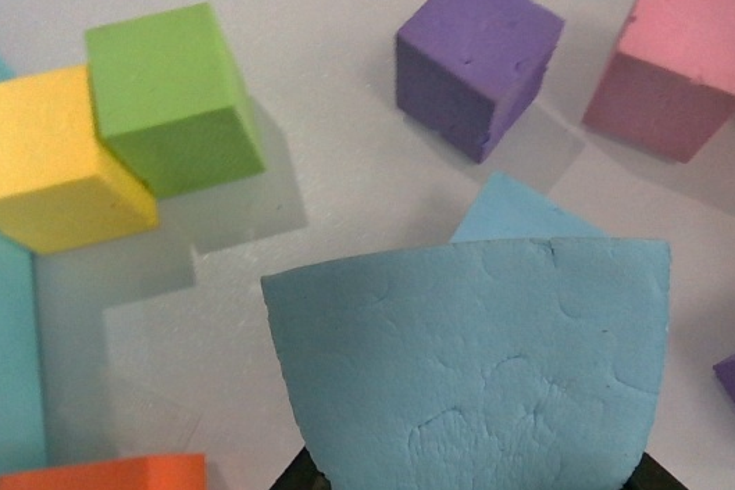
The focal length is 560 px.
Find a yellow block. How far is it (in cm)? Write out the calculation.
Location: (50, 156)
Opposite edges: (30, 76), (70, 249)
Apparent size = √((70 − 30)² + (249 − 76)²) = 178 px
Real size ≈ 8.2 cm
Depth = focal length × real size ÷ apparent size = 560 × 8.2 ÷ 178 = 25.8 cm
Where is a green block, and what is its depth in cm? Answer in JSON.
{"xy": [174, 103], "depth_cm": 24.1}
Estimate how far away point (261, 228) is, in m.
0.297
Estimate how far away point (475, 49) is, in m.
0.253
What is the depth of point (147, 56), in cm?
24.6
